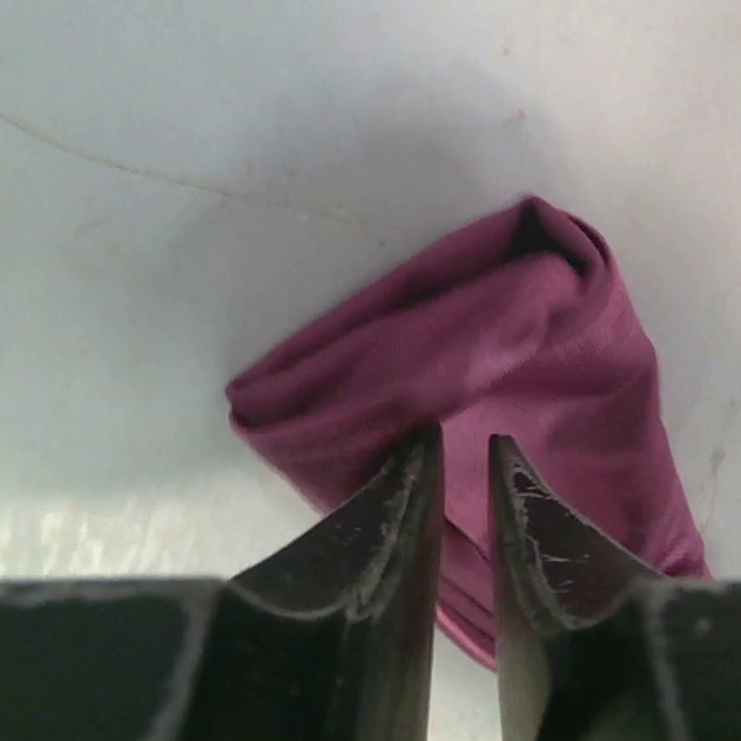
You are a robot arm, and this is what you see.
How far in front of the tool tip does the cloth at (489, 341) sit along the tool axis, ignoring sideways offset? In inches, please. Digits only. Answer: 0.6
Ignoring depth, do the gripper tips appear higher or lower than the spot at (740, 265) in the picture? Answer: lower
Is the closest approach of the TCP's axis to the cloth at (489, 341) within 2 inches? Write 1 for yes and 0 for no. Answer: 1
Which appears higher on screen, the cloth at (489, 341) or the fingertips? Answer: the cloth at (489, 341)
